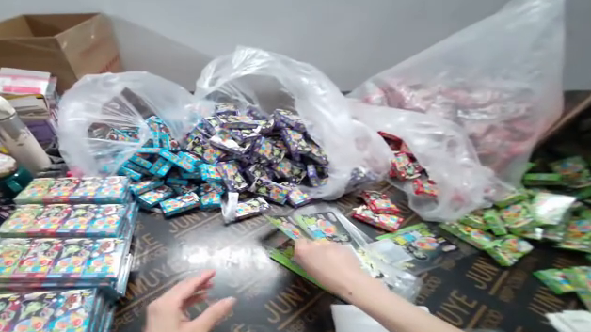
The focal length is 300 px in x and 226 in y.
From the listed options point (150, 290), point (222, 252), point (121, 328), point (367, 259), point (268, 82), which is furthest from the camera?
point (268, 82)

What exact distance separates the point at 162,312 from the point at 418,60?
34.55 inches

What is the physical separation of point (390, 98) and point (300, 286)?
0.67m

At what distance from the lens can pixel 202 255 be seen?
48.9 centimetres

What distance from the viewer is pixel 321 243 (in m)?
0.43

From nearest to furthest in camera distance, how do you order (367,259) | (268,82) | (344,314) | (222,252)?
(344,314) < (222,252) < (367,259) < (268,82)

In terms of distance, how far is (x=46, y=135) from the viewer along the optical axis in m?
0.59

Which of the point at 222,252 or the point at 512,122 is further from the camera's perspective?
the point at 512,122

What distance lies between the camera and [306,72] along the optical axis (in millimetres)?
651

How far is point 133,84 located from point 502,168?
773mm

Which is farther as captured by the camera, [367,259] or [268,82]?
[268,82]

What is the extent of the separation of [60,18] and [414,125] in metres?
1.07

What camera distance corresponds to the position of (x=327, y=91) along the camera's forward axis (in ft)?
2.12

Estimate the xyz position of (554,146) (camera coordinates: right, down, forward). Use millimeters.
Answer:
(525, -45, 831)

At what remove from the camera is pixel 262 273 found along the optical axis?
0.49 meters

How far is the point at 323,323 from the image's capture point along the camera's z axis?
1.451ft

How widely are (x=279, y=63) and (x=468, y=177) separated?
453mm

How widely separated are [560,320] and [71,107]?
921 mm

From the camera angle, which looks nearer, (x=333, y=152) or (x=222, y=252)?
(x=222, y=252)

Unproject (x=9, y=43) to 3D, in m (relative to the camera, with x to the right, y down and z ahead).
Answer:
(-0.635, -0.378, 0.558)

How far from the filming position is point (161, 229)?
1.733 feet

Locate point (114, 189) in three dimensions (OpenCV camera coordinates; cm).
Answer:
(-32.1, 5.2, 46.5)

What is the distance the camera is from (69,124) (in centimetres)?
48.2
